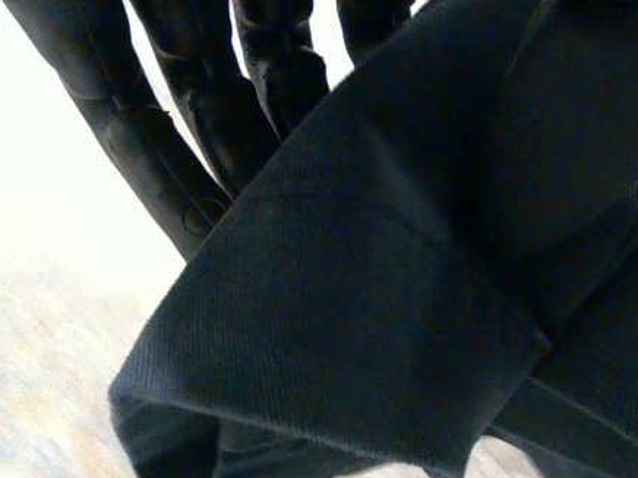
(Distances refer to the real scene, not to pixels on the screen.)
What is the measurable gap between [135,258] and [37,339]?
5.04 inches

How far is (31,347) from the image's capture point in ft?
1.97

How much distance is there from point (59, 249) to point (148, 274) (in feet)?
0.31

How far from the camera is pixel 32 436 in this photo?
1.916 feet

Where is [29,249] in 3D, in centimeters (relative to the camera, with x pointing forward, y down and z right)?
(61.8, 1.2, -30.1)

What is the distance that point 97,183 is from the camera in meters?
0.64

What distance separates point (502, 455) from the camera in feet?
2.15

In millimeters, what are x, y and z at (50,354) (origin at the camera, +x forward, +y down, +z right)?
(602, 120, -276)

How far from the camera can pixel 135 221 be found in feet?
2.10

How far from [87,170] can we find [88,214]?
4.8 centimetres

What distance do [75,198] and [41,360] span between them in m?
0.17

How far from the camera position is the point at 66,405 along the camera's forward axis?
23.41 inches

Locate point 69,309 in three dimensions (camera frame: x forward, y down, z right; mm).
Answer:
(613, 74, -261)

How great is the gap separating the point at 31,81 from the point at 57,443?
38.6 cm

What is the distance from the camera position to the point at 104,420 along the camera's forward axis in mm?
598

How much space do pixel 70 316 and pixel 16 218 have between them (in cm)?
11.7

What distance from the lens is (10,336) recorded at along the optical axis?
1.965ft

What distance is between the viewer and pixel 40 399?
1.942 ft
